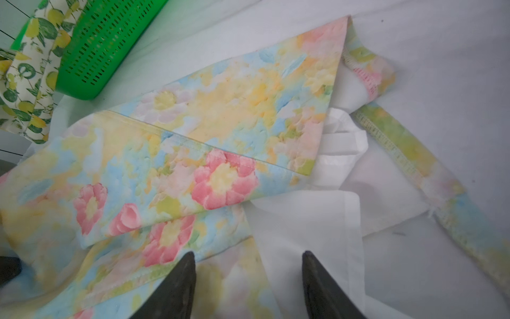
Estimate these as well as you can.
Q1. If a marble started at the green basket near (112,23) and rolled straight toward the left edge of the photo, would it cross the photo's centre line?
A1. No

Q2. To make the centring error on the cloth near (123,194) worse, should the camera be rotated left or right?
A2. Right

